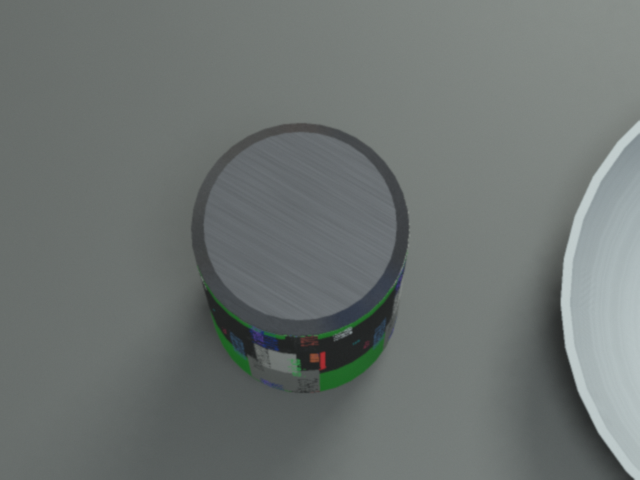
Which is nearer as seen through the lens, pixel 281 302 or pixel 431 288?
pixel 281 302

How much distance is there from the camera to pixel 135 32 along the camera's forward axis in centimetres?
79.3

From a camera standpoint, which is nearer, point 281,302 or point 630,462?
point 281,302

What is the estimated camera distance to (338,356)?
2.286 ft

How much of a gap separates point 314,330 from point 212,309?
59 mm

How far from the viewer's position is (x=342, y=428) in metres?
0.761

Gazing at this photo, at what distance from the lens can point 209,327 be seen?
2.523ft

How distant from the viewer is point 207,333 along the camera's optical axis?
2.521 ft

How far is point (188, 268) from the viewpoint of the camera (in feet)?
2.538

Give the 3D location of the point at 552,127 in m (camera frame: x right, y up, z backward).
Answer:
(0.084, 0.041, -0.784)

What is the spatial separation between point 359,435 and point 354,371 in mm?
29

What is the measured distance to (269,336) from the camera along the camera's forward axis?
2.157 feet

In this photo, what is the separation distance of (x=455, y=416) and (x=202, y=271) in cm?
14.7

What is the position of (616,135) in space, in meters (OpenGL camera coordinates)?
(0.107, 0.038, -0.784)

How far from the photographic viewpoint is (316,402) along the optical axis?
0.763m

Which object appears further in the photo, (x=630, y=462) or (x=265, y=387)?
(x=265, y=387)

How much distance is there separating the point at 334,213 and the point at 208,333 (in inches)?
5.15
